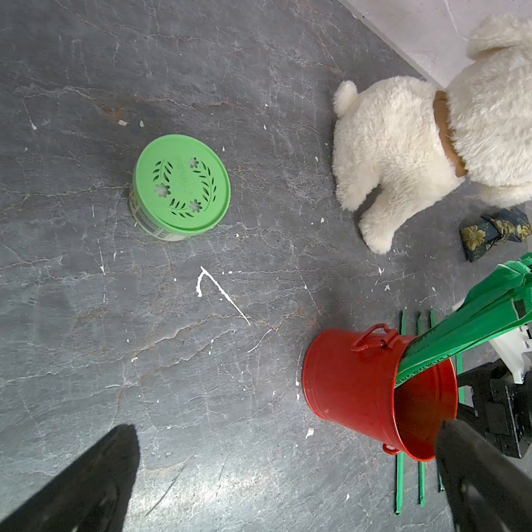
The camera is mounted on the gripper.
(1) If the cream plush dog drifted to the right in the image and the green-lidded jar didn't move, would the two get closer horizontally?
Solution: no
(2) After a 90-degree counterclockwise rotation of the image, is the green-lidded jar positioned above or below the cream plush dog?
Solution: below
